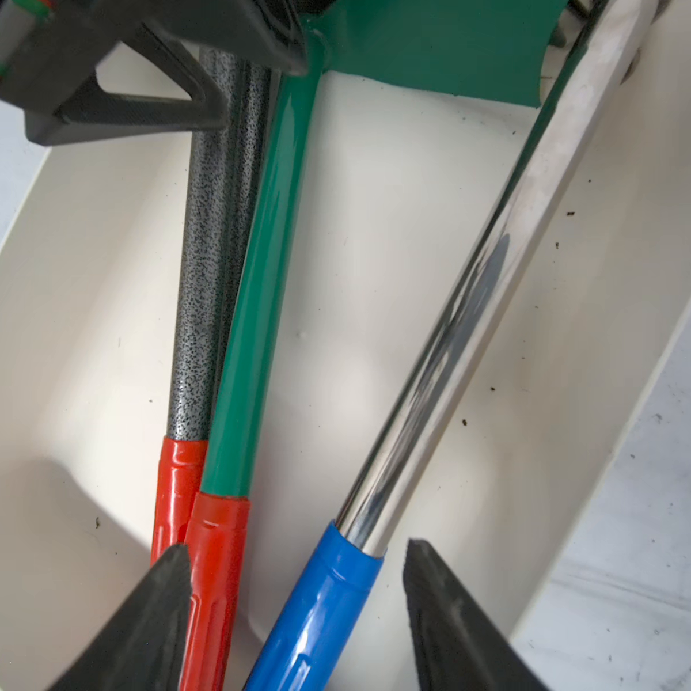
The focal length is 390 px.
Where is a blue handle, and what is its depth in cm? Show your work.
Position in the image: (319, 615)
Edge pixels: (284, 605), (348, 636)
Span in the image = sqrt((348 - 284)^2 + (636 - 605)^2) = 71 px
Actual span ≈ 2.8 cm
Depth = focal length * actual span / span in the image = 390 * 2.8 / 71 = 15.4 cm
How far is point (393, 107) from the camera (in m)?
0.227
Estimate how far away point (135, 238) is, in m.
0.252
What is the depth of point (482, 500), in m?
0.202
